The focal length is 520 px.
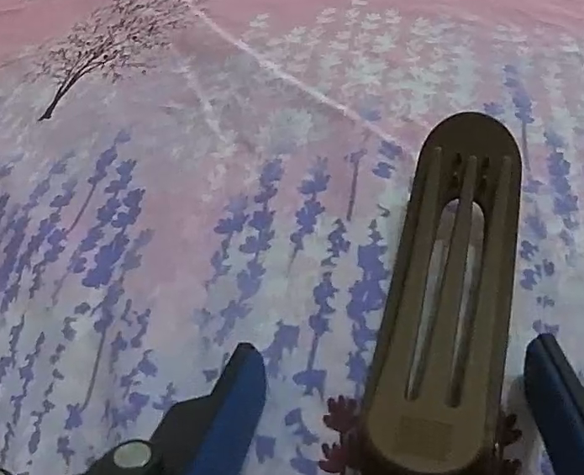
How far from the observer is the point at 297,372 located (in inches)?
5.14

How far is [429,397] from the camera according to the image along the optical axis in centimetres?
9.3

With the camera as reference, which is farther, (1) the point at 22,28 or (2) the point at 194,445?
(1) the point at 22,28

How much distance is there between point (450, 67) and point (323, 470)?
0.159 meters

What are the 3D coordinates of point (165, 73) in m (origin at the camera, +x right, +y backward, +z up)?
(-0.061, -0.228, 0.075)

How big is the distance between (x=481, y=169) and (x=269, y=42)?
13.7cm

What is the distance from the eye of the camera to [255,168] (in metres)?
0.178

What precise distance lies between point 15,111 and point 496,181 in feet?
0.779

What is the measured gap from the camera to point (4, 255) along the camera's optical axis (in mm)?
178

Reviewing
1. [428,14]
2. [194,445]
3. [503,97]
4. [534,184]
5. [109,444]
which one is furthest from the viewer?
[428,14]

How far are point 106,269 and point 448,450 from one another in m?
0.122

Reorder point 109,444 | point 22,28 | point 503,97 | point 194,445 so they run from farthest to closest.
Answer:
point 22,28
point 503,97
point 109,444
point 194,445

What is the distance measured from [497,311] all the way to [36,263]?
0.503 ft

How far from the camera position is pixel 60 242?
17.5cm

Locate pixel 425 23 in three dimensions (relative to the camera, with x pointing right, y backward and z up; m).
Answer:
(0.059, -0.219, 0.099)

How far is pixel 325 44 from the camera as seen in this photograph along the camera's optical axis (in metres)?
0.219

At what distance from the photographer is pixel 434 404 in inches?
3.63

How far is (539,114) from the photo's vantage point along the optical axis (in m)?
0.170

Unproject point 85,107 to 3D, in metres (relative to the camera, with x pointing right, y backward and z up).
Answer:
(-0.100, -0.226, 0.060)

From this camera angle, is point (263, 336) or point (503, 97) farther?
point (503, 97)

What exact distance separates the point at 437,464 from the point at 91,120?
0.200 m

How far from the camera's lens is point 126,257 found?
0.540ft
